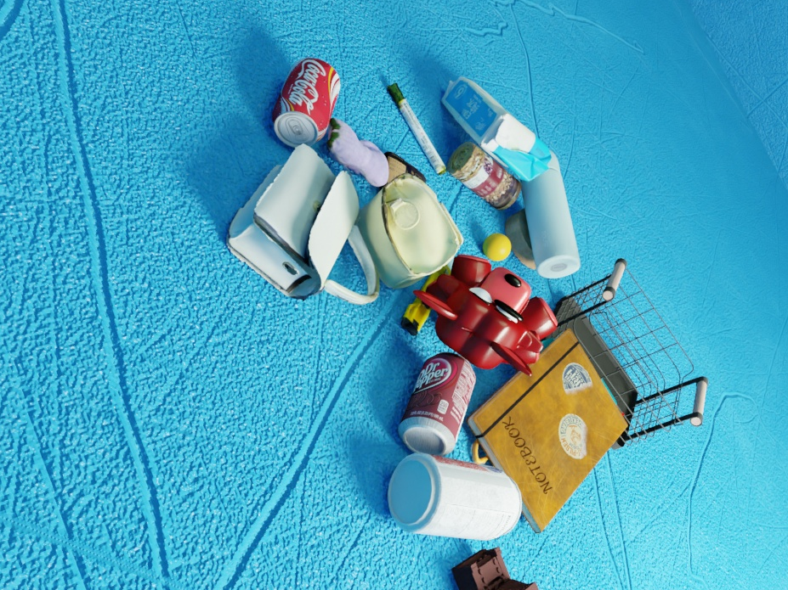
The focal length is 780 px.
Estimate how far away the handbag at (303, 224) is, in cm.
83.7
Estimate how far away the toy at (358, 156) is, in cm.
97.2
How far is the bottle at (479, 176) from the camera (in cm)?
115.4
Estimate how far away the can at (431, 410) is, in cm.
86.6
